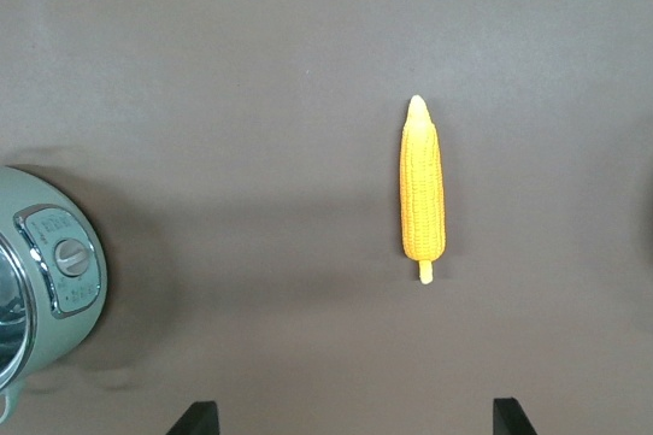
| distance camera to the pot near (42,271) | 46.1 cm |
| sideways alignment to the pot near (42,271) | 33.2 cm left |
